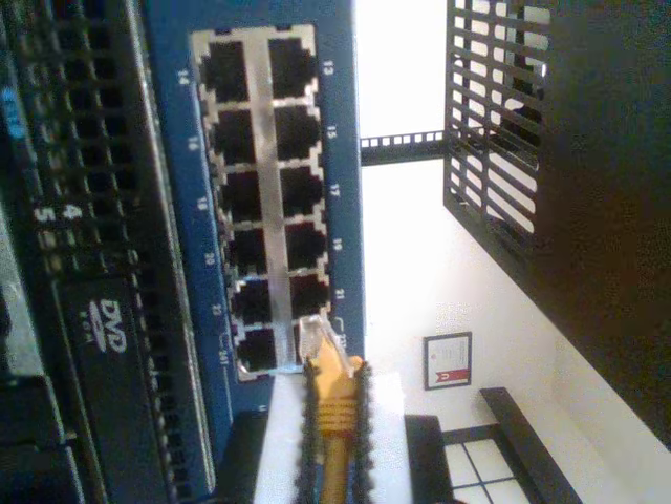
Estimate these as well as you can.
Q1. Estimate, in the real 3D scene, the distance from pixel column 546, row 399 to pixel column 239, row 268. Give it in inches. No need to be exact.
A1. 214 in

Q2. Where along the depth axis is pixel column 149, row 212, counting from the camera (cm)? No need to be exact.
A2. 14 cm

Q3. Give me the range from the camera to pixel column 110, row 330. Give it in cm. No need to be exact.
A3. 15 cm

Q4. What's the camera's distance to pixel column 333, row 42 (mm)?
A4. 141 mm

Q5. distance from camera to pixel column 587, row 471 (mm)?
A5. 4376 mm

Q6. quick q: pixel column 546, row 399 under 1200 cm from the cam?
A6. Yes

